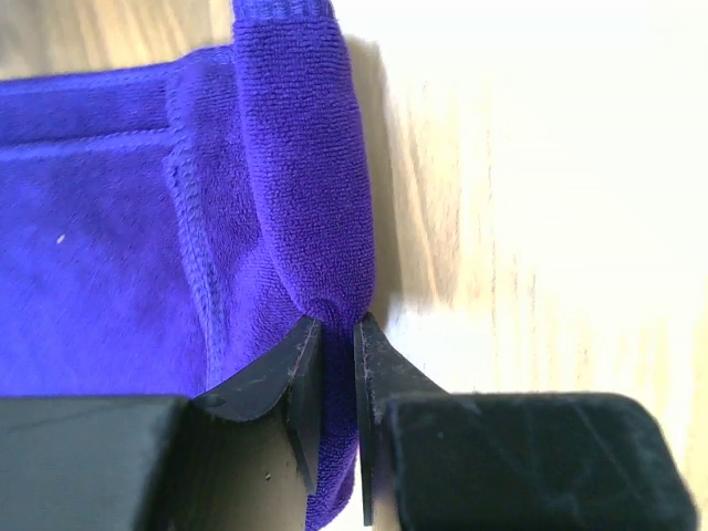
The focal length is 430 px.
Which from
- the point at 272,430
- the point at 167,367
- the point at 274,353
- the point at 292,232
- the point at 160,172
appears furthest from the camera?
the point at 167,367

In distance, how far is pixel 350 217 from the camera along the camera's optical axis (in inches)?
5.24

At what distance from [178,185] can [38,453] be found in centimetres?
14.3

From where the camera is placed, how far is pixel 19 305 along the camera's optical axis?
19.8cm

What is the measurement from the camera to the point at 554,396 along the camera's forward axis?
0.035 metres

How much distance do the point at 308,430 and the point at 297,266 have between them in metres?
0.054

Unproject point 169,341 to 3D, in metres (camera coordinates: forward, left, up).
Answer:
(0.188, 0.082, -0.030)

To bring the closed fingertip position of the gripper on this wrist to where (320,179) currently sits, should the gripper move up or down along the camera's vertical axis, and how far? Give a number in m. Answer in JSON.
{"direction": "up", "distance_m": 0.044}

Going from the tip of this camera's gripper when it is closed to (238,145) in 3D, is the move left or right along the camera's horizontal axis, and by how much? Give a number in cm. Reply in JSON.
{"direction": "left", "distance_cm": 3.5}

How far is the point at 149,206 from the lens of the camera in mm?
168

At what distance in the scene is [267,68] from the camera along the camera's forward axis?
0.126 meters

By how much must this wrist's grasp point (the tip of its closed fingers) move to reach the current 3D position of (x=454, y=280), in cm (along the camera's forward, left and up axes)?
(0.7, -4.1, 1.3)

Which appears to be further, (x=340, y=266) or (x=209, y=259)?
(x=209, y=259)

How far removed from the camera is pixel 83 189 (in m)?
0.172

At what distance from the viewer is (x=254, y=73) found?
127mm

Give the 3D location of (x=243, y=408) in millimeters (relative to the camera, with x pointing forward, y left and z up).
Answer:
(68, 18, -22)

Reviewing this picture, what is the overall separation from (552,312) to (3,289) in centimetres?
23.6

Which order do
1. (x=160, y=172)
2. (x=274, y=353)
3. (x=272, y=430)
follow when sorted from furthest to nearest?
(x=160, y=172) > (x=274, y=353) > (x=272, y=430)

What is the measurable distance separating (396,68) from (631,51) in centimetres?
6.7

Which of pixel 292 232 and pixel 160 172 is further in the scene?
pixel 160 172

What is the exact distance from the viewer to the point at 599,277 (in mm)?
146

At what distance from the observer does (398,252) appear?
15.7 cm

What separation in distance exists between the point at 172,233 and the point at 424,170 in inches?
3.97

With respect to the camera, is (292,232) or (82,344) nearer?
(292,232)

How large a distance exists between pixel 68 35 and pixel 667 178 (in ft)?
0.682

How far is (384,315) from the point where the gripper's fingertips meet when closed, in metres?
0.024

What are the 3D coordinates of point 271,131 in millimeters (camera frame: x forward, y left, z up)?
(128, 25, 42)
